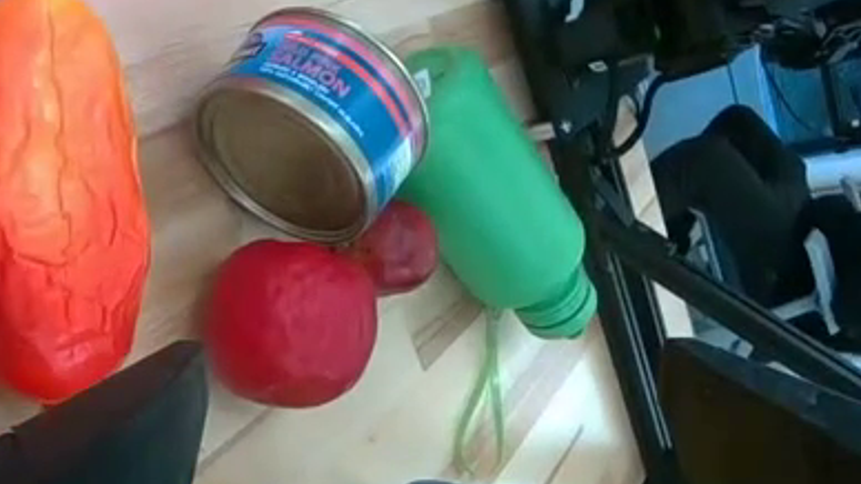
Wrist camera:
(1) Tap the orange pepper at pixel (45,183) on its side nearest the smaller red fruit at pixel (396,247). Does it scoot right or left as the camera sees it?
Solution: left
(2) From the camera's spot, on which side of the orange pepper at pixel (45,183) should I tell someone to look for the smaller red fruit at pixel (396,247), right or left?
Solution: right
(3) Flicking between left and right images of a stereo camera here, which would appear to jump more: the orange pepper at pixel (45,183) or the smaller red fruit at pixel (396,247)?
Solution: the orange pepper
